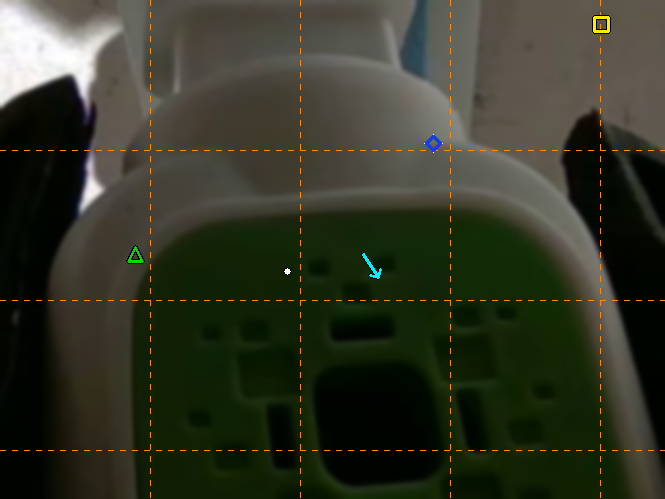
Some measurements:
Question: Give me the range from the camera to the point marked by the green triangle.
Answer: 8.1 cm

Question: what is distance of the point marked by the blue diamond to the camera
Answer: 9.4 cm

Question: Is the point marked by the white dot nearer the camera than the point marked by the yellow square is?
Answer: Yes

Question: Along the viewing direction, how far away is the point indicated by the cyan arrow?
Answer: 8.2 cm

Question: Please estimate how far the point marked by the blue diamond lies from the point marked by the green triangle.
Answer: 2.9 cm

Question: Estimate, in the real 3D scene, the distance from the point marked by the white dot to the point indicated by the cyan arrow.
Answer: 0.7 cm

